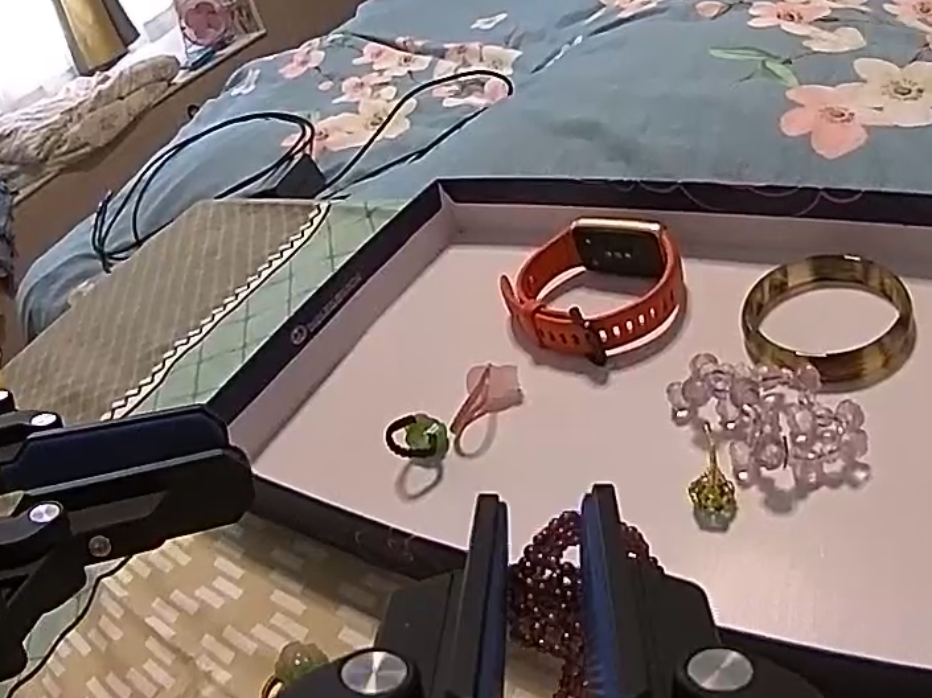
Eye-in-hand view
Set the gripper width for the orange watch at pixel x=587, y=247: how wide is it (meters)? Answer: From the image, the width of the orange watch at pixel x=587, y=247 is estimated at 0.07 meters.
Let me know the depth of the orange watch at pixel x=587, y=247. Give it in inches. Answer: Relative to the camera, the orange watch at pixel x=587, y=247 sits at a depth of 13 inches.
